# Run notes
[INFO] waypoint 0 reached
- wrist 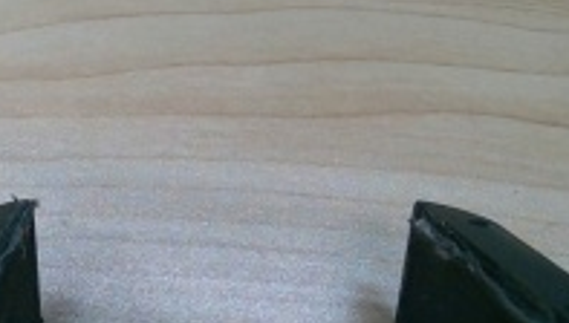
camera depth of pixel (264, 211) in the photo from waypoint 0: 11.9 cm
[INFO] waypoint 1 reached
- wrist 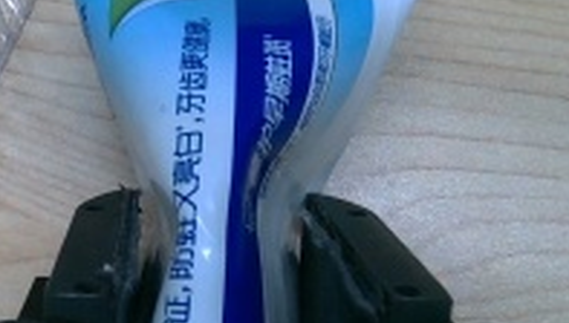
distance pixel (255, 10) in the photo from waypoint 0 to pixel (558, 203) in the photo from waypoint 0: 7.5 cm
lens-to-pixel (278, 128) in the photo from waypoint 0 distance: 13.0 cm
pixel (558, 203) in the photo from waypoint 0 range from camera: 13.0 cm
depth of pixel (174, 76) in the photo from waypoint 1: 8.6 cm
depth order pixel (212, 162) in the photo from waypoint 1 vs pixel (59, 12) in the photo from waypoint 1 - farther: pixel (59, 12) in the photo from waypoint 1
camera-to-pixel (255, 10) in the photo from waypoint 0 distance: 14.8 cm
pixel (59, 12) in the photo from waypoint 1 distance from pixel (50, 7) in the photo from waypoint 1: 0.2 cm
